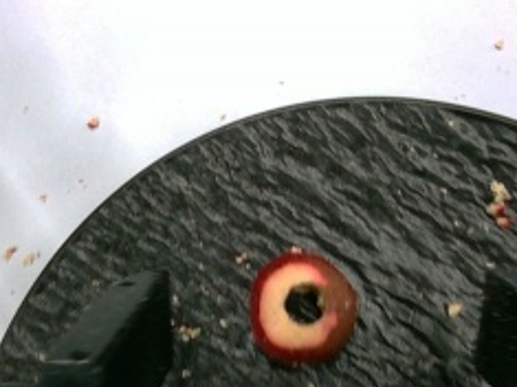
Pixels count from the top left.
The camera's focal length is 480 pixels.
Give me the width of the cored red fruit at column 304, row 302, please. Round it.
That'd be about 3 cm.
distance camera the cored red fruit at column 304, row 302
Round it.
I'd say 12 cm.
